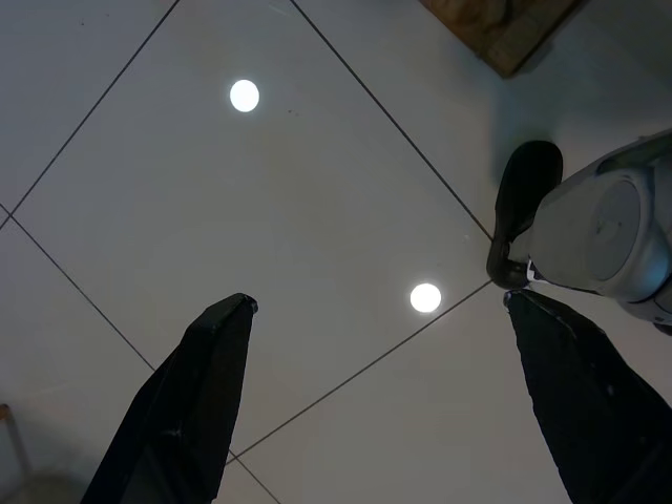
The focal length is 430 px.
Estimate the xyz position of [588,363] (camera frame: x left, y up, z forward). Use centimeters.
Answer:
(-4.5, -2.0, 7.6)

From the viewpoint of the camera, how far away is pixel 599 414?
0.237 feet

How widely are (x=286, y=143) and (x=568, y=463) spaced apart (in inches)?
22.51

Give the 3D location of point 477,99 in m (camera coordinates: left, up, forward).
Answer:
(-0.176, 0.196, 0.548)

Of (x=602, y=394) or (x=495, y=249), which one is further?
(x=495, y=249)

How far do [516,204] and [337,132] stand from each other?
258 mm

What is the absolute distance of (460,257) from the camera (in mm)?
606

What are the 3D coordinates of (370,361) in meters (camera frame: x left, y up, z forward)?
(-0.046, -0.173, 0.667)

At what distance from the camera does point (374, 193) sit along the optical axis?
1.980 ft

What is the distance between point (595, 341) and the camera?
3.13 inches

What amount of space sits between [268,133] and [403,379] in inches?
16.62

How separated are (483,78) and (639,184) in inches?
14.87

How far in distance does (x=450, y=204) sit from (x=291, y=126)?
24.8cm

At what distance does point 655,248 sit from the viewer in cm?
19.9

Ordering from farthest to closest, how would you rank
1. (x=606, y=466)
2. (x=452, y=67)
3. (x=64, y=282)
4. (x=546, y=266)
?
1. (x=64, y=282)
2. (x=452, y=67)
3. (x=546, y=266)
4. (x=606, y=466)

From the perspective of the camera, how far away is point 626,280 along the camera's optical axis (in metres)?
0.211

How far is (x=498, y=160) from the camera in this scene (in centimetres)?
56.4

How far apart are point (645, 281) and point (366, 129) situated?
0.435 m

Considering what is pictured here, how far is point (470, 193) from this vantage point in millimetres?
582

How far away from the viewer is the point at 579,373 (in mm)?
78

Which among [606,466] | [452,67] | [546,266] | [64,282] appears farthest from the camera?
[64,282]

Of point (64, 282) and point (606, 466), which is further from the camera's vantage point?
point (64, 282)

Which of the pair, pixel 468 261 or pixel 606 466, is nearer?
pixel 606 466
